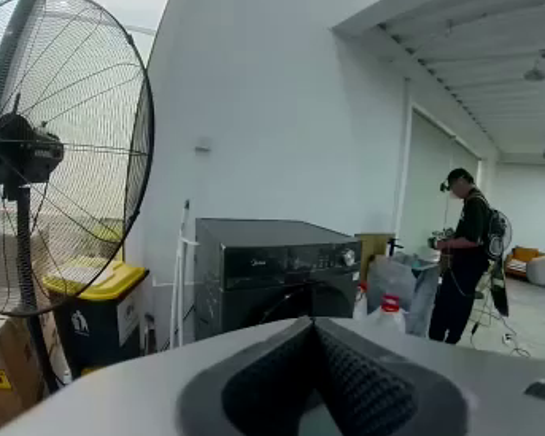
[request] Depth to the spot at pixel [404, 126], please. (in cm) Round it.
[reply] ~217 centimetres
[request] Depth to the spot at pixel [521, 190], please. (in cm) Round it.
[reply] ~373 centimetres
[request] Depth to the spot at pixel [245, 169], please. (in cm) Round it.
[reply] ~144 centimetres
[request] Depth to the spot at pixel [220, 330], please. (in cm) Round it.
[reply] ~72 centimetres
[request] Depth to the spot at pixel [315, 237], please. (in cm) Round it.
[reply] ~92 centimetres
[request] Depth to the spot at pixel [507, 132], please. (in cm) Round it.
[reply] ~291 centimetres
